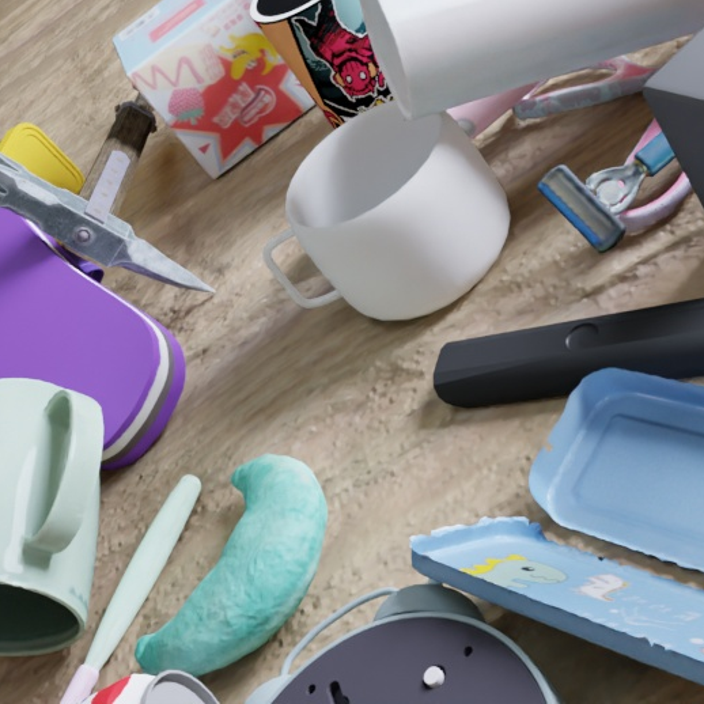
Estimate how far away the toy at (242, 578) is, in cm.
50.5
